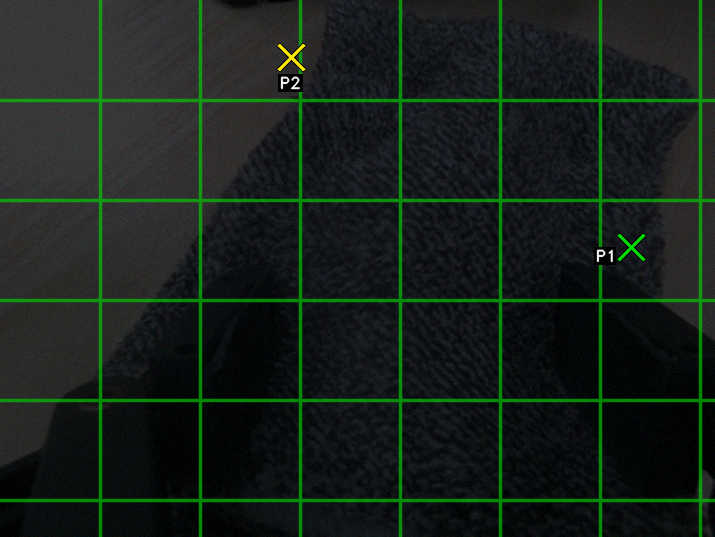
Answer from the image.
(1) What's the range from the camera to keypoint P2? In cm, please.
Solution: 16.4
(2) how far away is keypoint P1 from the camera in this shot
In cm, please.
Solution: 10.2
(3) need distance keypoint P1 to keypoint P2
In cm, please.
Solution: 12.2
